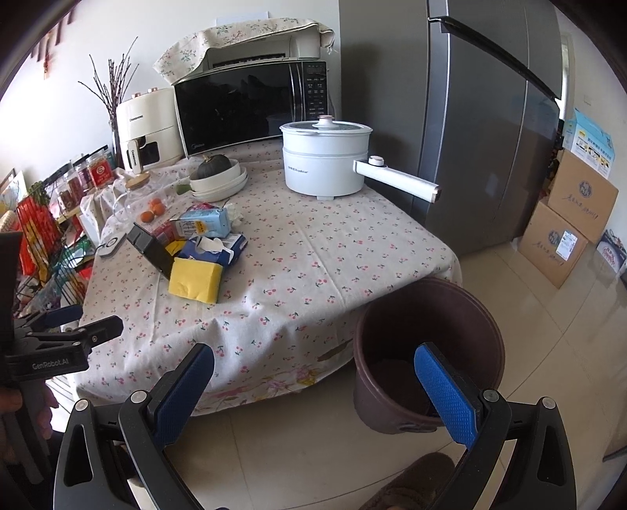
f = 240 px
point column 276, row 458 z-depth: 42.8 cm
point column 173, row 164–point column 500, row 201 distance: 120.4 cm
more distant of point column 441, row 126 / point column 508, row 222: Point column 508, row 222
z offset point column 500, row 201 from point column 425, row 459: 30.6 cm
